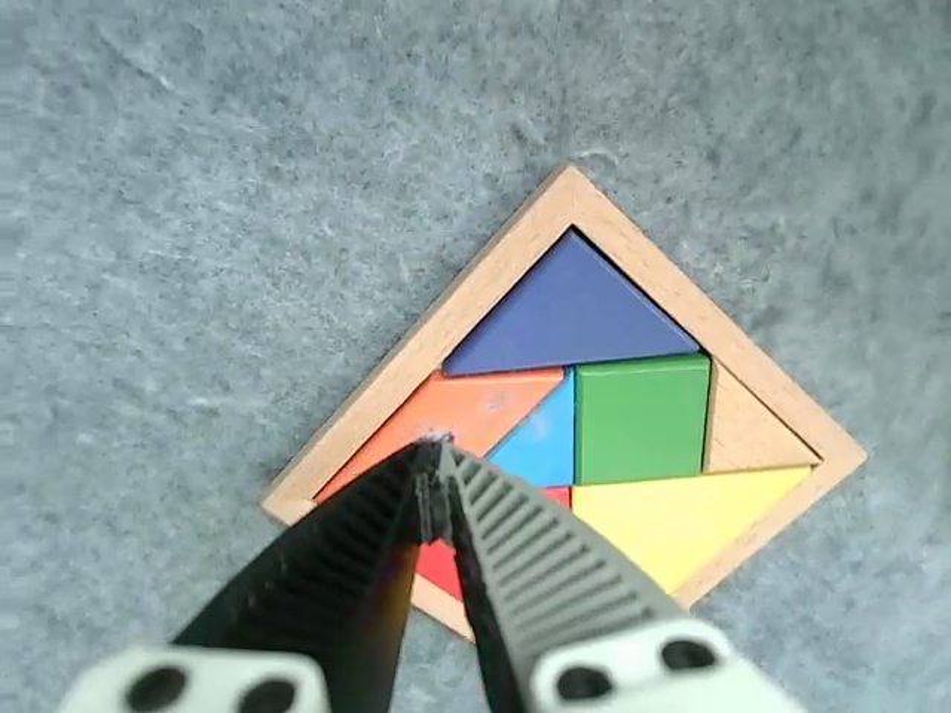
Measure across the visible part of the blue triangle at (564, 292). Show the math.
Actual size ~ 3.2 cm
Opposite edges: (559, 239), (571, 363)
Apparent size = sqrt((571 - 559)**2 + (363 - 239)**2) = 125 px
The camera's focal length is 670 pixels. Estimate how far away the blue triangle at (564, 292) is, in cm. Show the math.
Distance from the camera = focal length * actual size / apparent size = 670 * 3.2 / 125 = 17.2 cm
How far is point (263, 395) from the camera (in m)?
0.179
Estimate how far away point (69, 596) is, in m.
0.198
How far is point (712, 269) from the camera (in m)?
0.175
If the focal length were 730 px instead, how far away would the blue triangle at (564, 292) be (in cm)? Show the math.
Distance from the camera = focal length * actual size / apparent size = 730 * 3.2 / 125 = 18.7 cm
